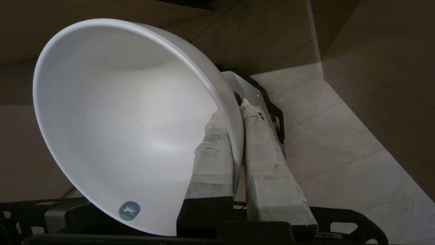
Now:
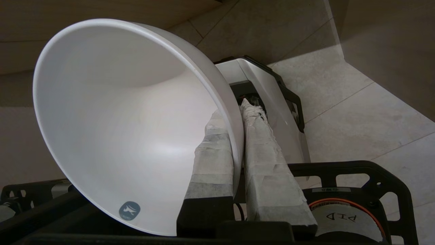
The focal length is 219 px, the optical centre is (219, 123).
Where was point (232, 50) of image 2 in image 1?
[220, 57]
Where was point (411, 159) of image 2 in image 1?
[370, 167]
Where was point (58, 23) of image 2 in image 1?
[49, 36]
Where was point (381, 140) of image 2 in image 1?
[348, 151]
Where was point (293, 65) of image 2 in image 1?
[277, 77]
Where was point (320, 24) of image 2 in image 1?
[305, 42]
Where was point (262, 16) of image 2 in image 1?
[251, 28]
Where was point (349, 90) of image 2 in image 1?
[325, 104]
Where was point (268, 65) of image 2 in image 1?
[253, 76]
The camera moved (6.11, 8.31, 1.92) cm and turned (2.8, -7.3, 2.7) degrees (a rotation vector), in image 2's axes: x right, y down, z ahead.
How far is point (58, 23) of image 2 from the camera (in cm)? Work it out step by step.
Same point in image 1: (49, 36)
Lens distortion: small
Corrected for the turn = (49, 36) rotated by (-2.8, 7.3, -2.7) degrees = (89, 61)
Parallax in y = 61 − 23 = 38 px
Pixels from centre = 61 − 123 = -62 px
Depth = (focal length × move down − pixels from centre × move ahead) / parallax = (219 × 8.31 − (-62) × 1.92) / 38 = (1819.89 − (-119.04)) / 38 = 1938.93 / 38 = 51.0 cm
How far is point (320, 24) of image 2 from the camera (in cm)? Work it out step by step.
Same point in image 1: (305, 42)
Lens distortion: small
Corrected for the turn = (305, 42) rotated by (-2.8, 7.3, -2.7) degrees = (333, 45)
Parallax in y = 45 − 24 = 21 px
Pixels from centre = 45 − 123 = -78 px
Depth = (focal length × move down − pixels from centre × move ahead) / parallax = (219 × 8.31 − (-78) × 1.92) / 21 = (1819.89 − (-149.76)) / 21 = 1969.65 / 21 = 93.8 cm
